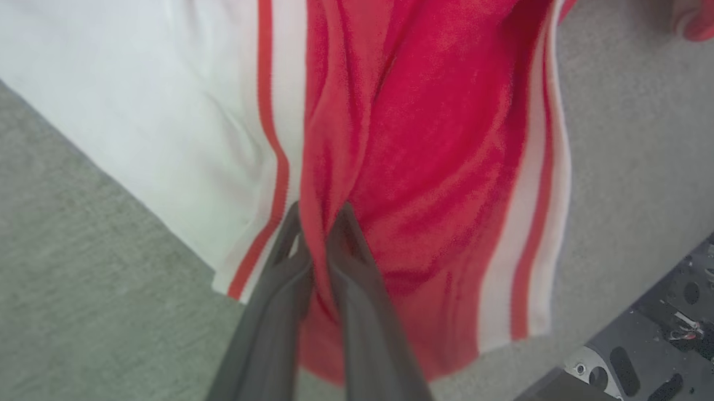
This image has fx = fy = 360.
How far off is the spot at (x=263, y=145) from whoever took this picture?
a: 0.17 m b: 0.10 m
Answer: b: 0.10 m
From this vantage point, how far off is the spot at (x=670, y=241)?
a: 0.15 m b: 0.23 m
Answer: a: 0.15 m
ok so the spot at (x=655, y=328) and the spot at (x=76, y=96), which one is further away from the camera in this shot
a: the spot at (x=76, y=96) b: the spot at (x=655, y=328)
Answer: b: the spot at (x=655, y=328)
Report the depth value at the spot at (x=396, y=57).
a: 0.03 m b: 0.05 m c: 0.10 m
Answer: c: 0.10 m
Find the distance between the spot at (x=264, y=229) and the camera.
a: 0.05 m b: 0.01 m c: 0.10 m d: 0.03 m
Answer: c: 0.10 m
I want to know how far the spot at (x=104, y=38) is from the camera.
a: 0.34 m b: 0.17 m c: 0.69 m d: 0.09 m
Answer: d: 0.09 m
